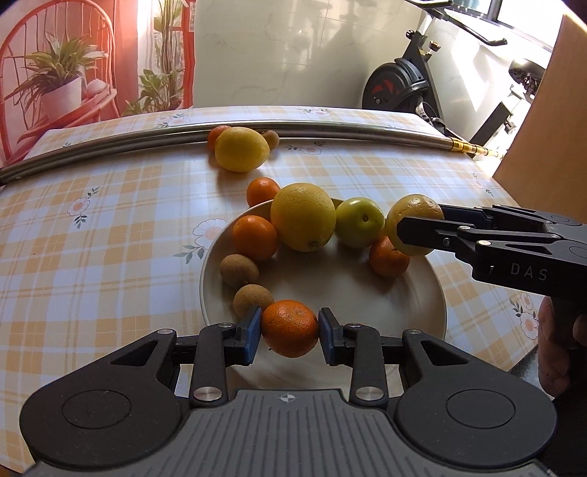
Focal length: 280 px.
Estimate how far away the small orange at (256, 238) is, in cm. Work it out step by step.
True span ≈ 3.9 cm
Endpoints: (233, 226), (277, 249)
Apparent span = √((277 - 233)² + (249 - 226)²) = 50 px
Distance = focal length · true span / apparent span = 280 · 3.9 / 50 = 21.8 cm
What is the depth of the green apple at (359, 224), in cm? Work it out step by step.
True span ≈ 4.5 cm
Endpoints: (358, 248), (361, 197)
Apparent span = √((361 - 358)² + (248 - 197)²) = 51 px
Distance = focal length · true span / apparent span = 280 · 4.5 / 51 = 24.7 cm
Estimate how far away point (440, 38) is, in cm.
96.9
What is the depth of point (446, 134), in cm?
85.2
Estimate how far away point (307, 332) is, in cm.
13.2
